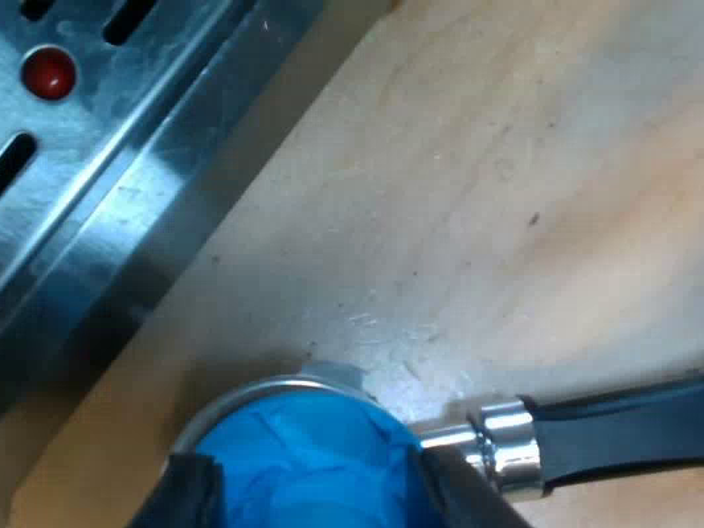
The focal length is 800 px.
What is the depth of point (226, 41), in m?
0.165
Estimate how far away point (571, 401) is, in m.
0.201
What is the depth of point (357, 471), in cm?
12.3
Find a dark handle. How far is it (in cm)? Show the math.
Position in the image: (622, 433)
Opposite edges: (615, 393), (627, 473)
Span in the image = sqrt((627 - 615)^2 + (473 - 393)^2) = 81 px
True span ≈ 1.9 cm
Distance = focal length * true span / span in the image = 800 * 1.9 / 81 = 18.8 cm
